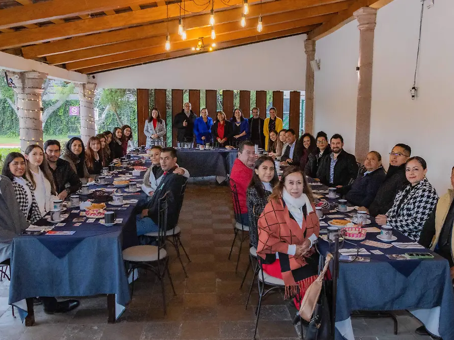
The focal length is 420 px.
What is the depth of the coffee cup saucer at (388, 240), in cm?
317.4
